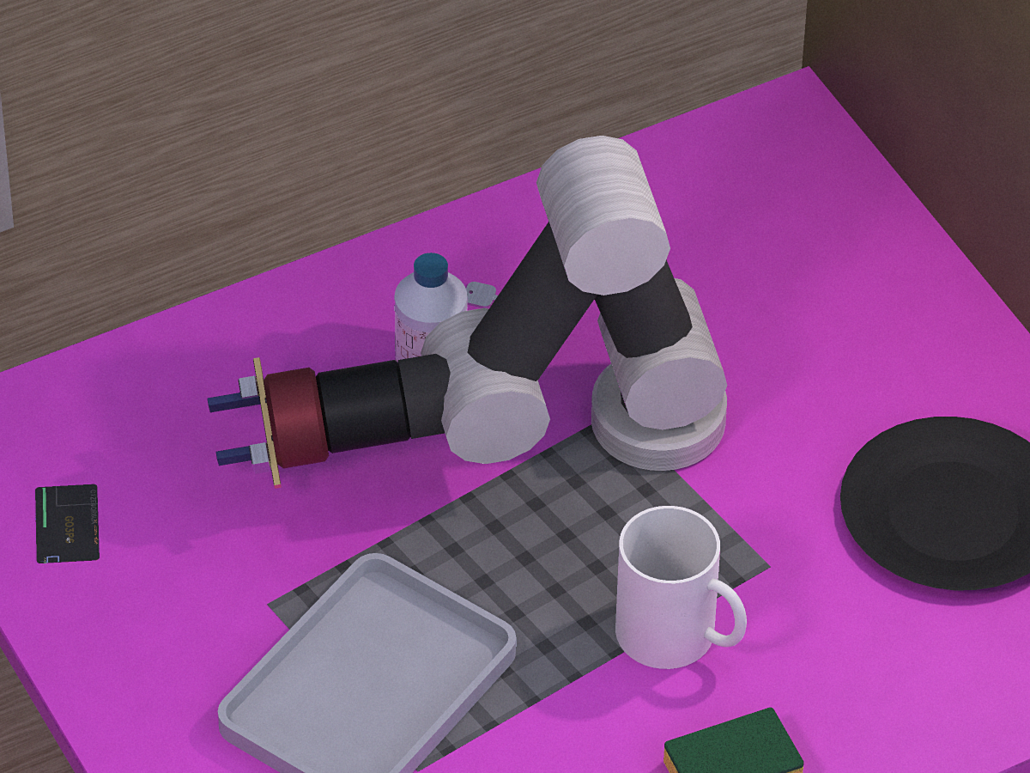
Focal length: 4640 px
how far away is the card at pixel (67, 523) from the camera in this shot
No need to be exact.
The depth is 4.0 meters.
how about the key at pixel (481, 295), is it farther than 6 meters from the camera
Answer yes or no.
No.
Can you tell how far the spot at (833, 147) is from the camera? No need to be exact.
Estimated at 4.3 meters.
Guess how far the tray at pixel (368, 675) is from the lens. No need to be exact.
3.9 meters.
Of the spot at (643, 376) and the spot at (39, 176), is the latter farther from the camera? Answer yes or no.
Yes.
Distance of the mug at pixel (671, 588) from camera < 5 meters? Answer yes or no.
Yes.
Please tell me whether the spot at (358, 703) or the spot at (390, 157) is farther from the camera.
That would be the spot at (390, 157).
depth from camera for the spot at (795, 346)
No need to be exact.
Looks like 4.2 meters.
